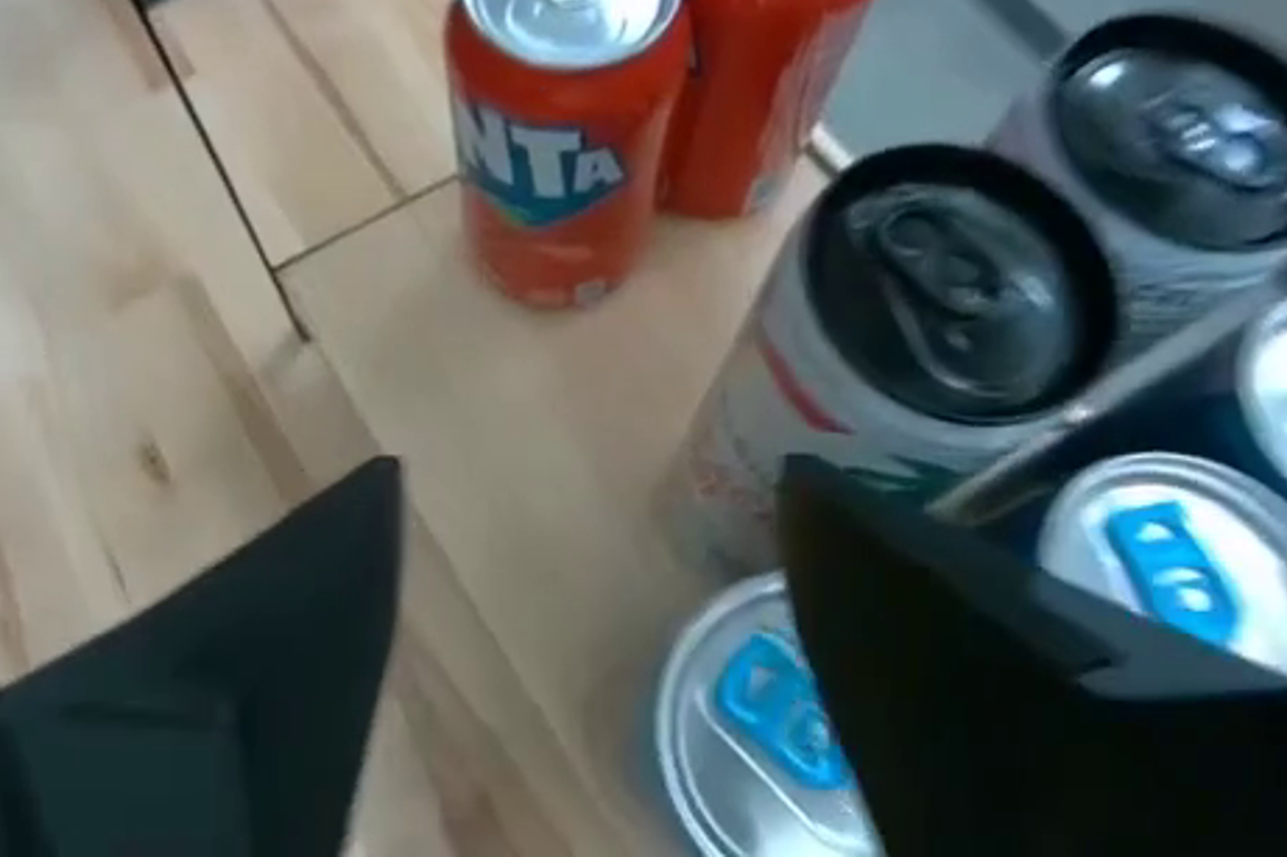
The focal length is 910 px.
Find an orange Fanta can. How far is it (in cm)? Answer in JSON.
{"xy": [570, 104], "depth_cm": 21.8}
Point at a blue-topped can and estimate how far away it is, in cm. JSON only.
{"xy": [755, 688], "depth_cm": 14.7}
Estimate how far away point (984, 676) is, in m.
0.067
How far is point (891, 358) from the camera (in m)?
0.148
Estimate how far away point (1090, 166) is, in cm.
16.3
